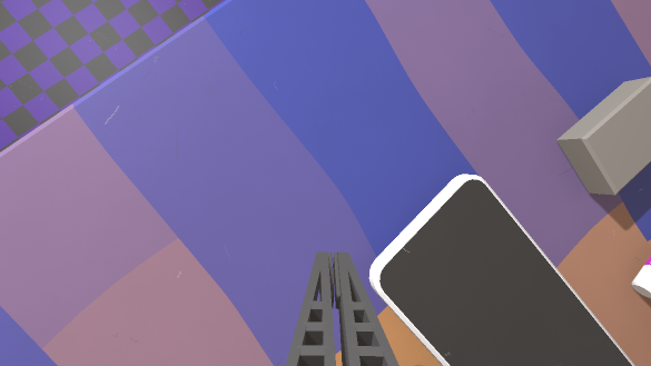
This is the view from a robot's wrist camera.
The gripper-frame move from the fingertips to the phone is 0.08 m right, 0.06 m down and 0.03 m forward.
Centering the tool tip on the block @ (619,136) calls for a sideways translation of 0.13 m right.
With respect to the gripper tips, the lateral displacement of pixel (574,239) is 0.12 m right.
The estimated depth of the block @ (619,136) from the camera is 0.19 m.
With respect to the gripper tips, the lateral displacement of pixel (36,298) is 0.10 m left.
The approach depth from the fingertips to pixel (574,239) is about 0.06 m.
